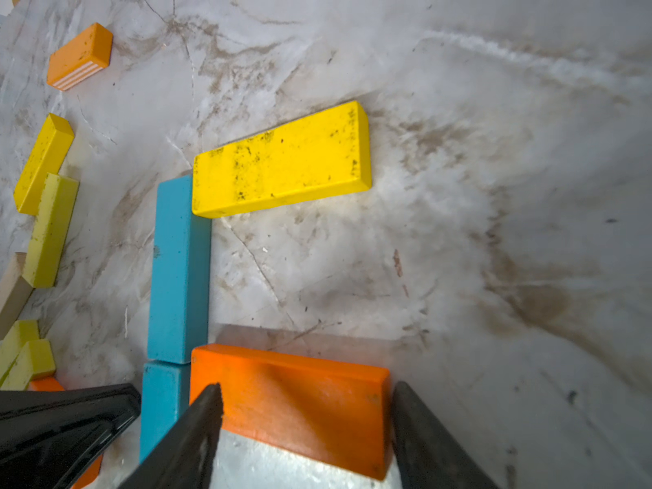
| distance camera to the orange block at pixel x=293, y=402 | 0.100 m |
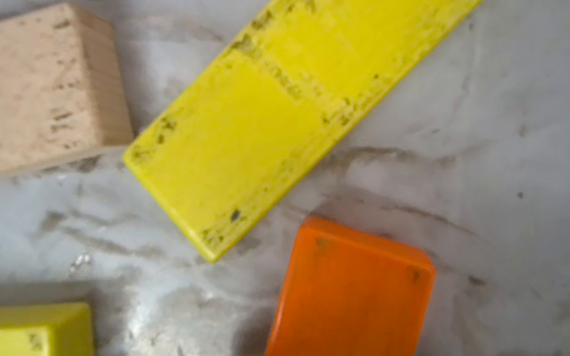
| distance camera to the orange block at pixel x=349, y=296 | 0.084 m |
